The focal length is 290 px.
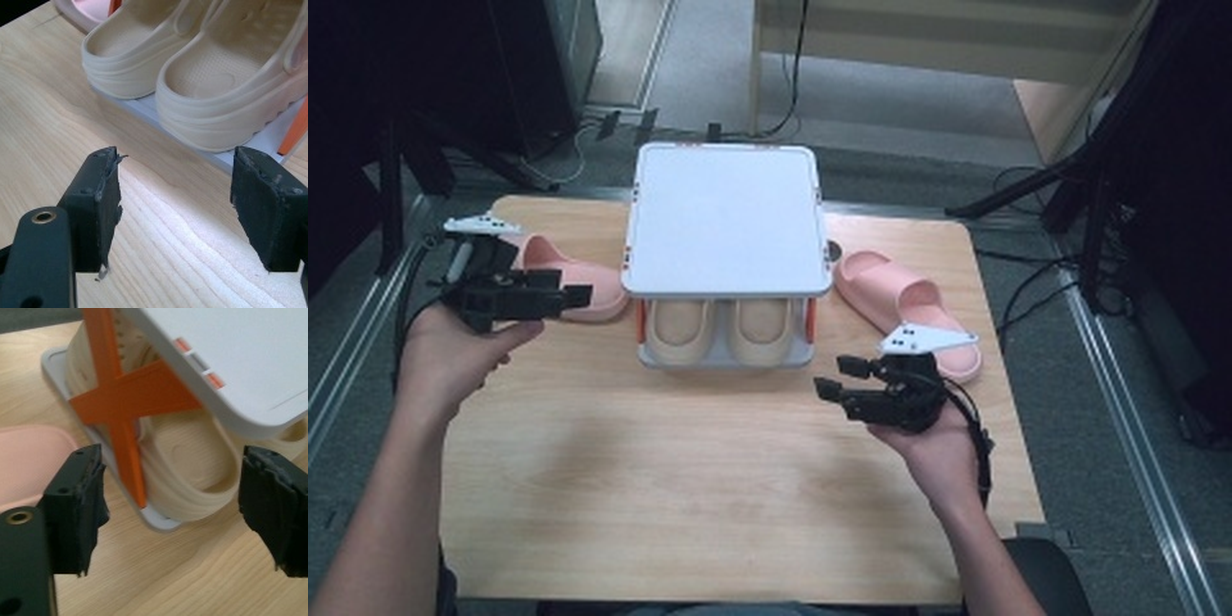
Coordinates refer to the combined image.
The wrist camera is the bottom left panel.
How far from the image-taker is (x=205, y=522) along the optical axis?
0.29 m

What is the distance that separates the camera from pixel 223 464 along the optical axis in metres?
0.27

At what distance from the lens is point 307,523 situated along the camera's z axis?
75 millimetres

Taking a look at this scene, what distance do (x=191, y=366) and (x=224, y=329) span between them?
42mm

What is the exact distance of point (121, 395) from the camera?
211 mm

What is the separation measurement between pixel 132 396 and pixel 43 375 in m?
0.19

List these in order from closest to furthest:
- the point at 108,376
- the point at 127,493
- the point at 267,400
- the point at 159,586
the point at 267,400
the point at 108,376
the point at 159,586
the point at 127,493

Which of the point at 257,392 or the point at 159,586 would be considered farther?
the point at 159,586

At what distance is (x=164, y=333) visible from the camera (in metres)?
0.15

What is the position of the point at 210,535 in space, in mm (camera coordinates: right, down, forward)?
(56, 73, 285)

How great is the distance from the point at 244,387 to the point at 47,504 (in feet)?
0.36

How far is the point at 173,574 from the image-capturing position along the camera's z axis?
0.26m

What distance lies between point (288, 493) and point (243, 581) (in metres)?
0.22

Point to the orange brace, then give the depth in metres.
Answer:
(129, 404), 0.208 metres

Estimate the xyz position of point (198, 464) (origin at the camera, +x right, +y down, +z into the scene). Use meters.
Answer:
(0.042, 0.003, 0.273)

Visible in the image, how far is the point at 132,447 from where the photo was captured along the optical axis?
0.24m

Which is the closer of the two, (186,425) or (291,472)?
(291,472)

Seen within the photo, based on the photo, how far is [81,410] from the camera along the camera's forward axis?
284 millimetres
